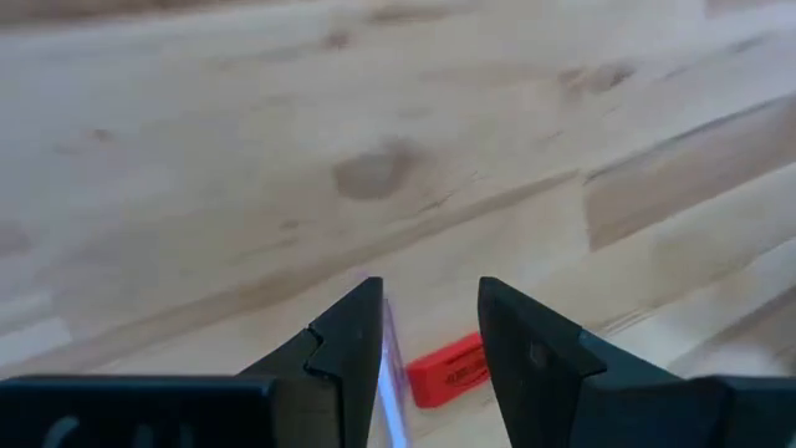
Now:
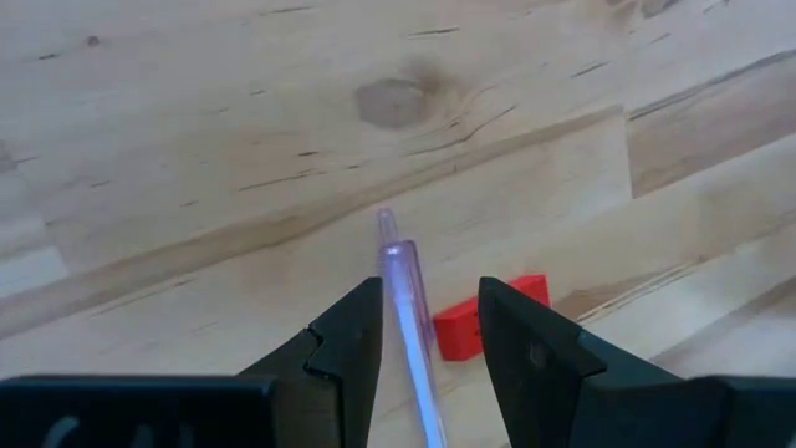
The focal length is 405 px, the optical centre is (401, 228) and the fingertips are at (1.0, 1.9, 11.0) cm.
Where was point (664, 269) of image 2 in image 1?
[623, 314]
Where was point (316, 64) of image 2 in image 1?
[301, 144]
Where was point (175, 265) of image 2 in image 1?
[171, 329]
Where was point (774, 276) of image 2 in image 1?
[728, 316]
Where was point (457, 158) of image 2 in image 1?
[429, 222]
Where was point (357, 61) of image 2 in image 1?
[336, 142]
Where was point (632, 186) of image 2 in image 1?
[589, 240]
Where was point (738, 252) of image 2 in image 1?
[690, 297]
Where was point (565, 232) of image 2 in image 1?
[529, 284]
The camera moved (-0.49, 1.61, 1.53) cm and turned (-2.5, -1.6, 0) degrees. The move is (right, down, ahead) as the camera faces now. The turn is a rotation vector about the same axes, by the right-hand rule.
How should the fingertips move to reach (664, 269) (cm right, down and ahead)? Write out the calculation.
In image 1: (623, 314)
Lens distortion: small
Corrected for the turn = (623, 314) rotated by (2.5, 1.6, 0) degrees = (636, 297)
Shift in x = 636 − 664 = -28 px
Pixels from centre = 636 − 401 = 235 px
Depth = (focal length × move right − pixels from centre × move ahead) / shift = (405 × (-0.49) − 235 × 1.53) / (-28) = (-198.45 − 359.55) / (-28) = -558 / (-28) = 19.9 cm
Right of the camera ≈ 13.1 cm
Down from the camera ≈ 2.1 cm
From the fingertips = (right, down, depth) − fingertips = (13.1, 2.1, 19.9) − (1.0, 1.9, 11.0) = (12.1, 0.2, 8.9) cm
Between the fingers? no
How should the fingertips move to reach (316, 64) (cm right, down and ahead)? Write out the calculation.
In image 1: (301, 144)
Lens distortion: small
Corrected for the turn = (301, 144) rotated by (2.5, 1.6, 0) degrees = (312, 126)
Shift in y = 126 − 64 = 62 px
Pixels from centre = 126 − 228 = -102 px
Depth = (focal length × move down − pixels from centre × move ahead) / shift = (405 × 1.61 − (-102) × 1.53) / 62 = (652.05 − (-156.06)) / 62 = 808.11 / 62 = 13.0 cm
Right of the camera = (x − centre x) × depth / focal length = (316 − 401) × 13.0 / 405 = -2.7 cm
Down from the camera = (y − centre y) × depth / focal length = (64 − 228) × 13.0 / 405 = -5.3 cm
From the fingertips = (right, down, depth) − fingertips = (-2.7, -5.3, 13.0) − (1.0, 1.9, 11.0) = (-3.7, -7.2, 2.0) cm
Between the fingers? no
